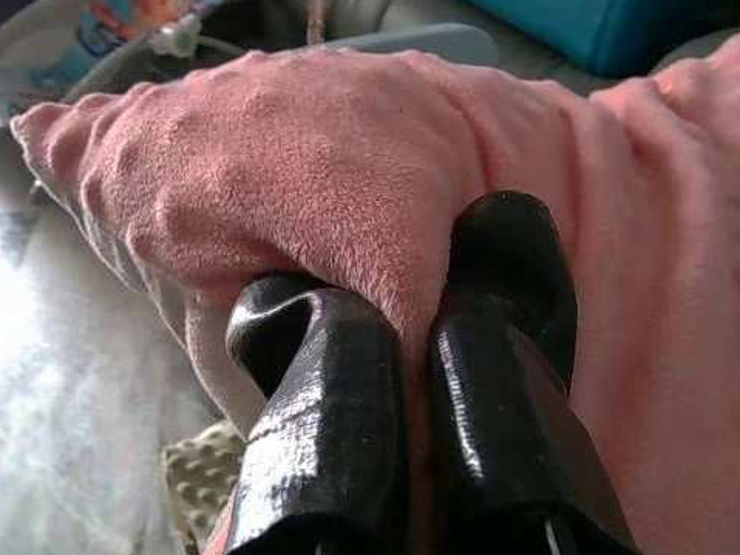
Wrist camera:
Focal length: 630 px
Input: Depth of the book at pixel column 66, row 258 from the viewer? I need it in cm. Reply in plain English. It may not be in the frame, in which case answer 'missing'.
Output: missing
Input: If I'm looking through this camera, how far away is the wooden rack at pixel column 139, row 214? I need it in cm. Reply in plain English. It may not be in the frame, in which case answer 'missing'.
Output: missing
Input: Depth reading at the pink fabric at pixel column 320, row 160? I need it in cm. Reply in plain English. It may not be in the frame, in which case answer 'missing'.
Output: 9.9 centimeters.
